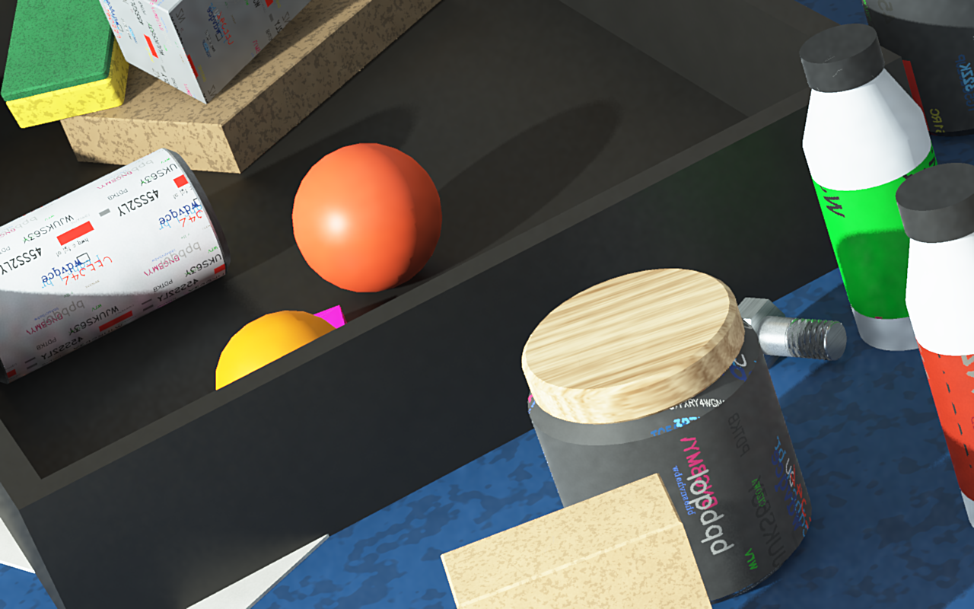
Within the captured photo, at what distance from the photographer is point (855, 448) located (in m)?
1.128

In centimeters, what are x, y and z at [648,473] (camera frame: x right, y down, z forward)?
(5.6, 5.8, 103.8)

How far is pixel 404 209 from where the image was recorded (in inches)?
51.64

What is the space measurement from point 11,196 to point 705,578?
62.4cm

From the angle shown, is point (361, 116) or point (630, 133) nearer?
point (630, 133)

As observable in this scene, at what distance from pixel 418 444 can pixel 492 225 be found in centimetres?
20.0

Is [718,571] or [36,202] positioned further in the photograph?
[36,202]

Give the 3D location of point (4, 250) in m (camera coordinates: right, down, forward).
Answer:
(-0.219, -0.024, 1.358)

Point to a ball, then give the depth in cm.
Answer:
(367, 218), 130.7 cm

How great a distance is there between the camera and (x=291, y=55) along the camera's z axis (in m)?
1.535

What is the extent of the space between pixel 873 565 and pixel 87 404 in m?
0.428

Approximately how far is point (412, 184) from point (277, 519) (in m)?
0.201

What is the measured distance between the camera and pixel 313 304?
1.358 metres

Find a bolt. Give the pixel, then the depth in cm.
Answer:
[792,333], 117.7 cm

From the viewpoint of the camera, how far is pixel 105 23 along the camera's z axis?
1.556 metres

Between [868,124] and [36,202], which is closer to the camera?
[868,124]

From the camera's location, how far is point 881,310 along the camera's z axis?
1168mm

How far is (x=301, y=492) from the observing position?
118.0 centimetres

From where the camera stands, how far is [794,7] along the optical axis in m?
1.293
